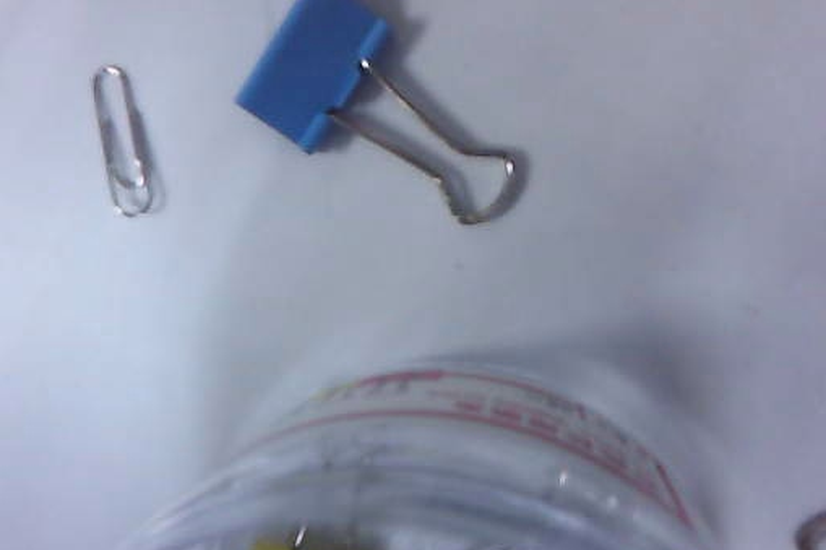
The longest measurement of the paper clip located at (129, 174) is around 2.8 cm.
